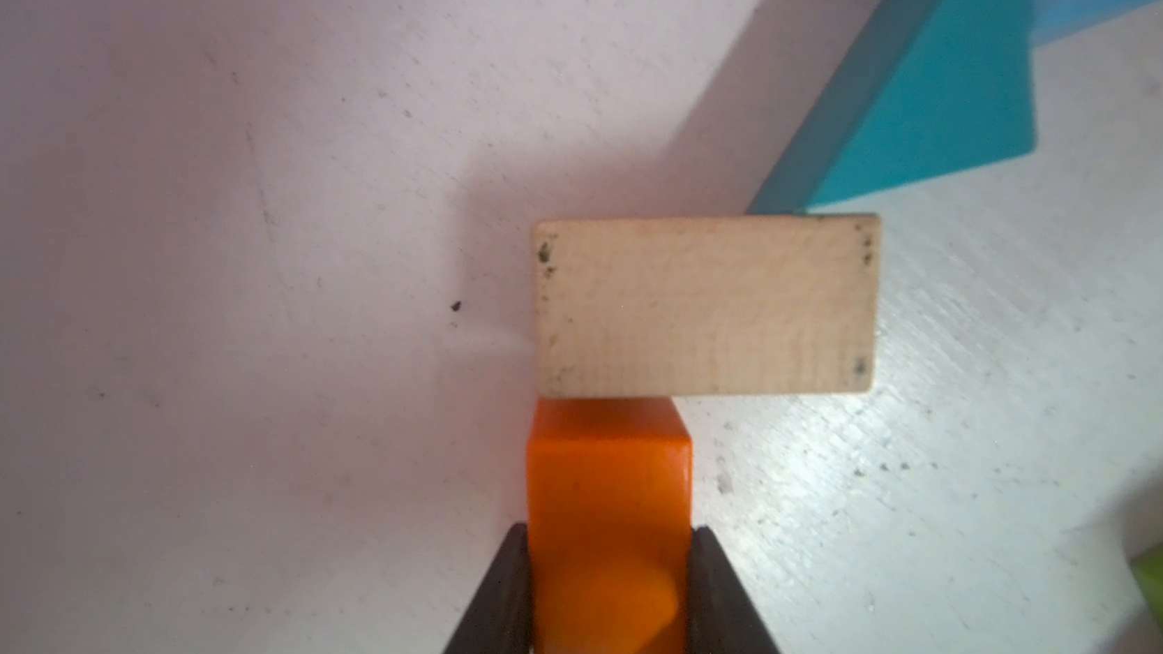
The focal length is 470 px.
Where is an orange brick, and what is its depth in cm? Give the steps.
Position in the image: (608, 449)
Edges: (531, 555), (686, 555)
Span in the image = 686 - 531 = 155 px
True span ≈ 2.8 cm
Depth = focal length * true span / span in the image = 470 * 2.8 / 155 = 8.5 cm
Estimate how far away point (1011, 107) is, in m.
0.07
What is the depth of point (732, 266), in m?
0.08
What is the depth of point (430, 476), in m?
0.11
